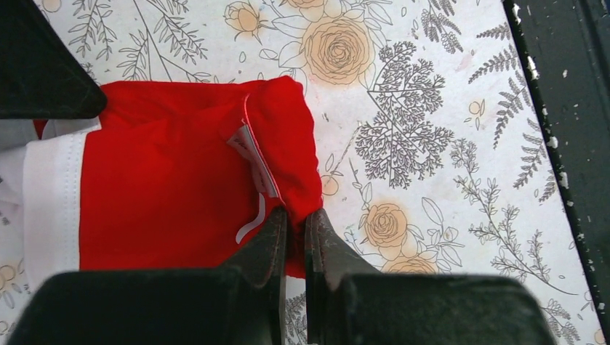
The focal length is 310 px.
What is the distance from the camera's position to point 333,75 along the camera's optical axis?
7.11 inches

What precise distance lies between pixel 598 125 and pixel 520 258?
0.099m

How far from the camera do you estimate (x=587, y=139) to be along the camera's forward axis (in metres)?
0.197

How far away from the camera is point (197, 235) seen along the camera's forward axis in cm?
15.9

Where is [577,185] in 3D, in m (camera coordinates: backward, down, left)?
(-0.198, 0.008, -0.175)

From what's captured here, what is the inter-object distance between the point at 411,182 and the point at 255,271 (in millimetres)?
138

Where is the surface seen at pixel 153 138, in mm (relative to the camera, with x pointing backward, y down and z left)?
(-155, -17, 75)

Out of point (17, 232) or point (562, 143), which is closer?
point (17, 232)

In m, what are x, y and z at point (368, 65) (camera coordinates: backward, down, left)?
(-0.182, -0.062, -0.037)

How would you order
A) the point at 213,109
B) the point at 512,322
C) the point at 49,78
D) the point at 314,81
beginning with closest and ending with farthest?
the point at 512,322
the point at 49,78
the point at 213,109
the point at 314,81

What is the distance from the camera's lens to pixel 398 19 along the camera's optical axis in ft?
0.602

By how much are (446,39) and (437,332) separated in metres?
0.198

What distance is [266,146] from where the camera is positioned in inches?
4.93

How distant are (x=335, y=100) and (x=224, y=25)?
7.5 centimetres

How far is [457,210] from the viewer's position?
190mm

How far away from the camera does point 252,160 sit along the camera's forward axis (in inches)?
5.69

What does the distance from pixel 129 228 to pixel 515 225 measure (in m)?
0.224

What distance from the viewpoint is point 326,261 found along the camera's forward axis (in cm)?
8.1

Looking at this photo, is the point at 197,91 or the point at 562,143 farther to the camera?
the point at 562,143

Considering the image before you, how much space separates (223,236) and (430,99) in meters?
0.143

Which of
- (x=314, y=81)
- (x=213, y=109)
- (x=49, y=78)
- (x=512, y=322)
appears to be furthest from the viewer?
(x=314, y=81)

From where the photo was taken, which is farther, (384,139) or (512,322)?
(384,139)

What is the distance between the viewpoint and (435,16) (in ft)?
0.610
